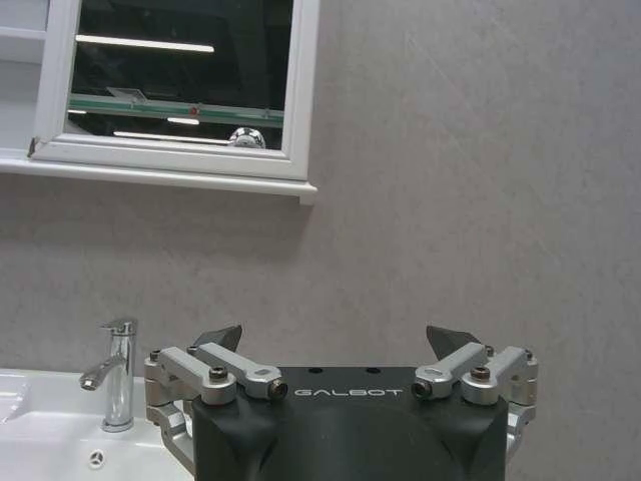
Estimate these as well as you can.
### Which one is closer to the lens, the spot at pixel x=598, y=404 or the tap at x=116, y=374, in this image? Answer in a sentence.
The tap at x=116, y=374 sits closer.

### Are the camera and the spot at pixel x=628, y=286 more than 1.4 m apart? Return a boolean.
false

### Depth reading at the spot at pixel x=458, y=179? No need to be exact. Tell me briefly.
Close to 0.79 m.

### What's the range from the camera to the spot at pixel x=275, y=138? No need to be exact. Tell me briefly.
About 0.70 m from the camera.

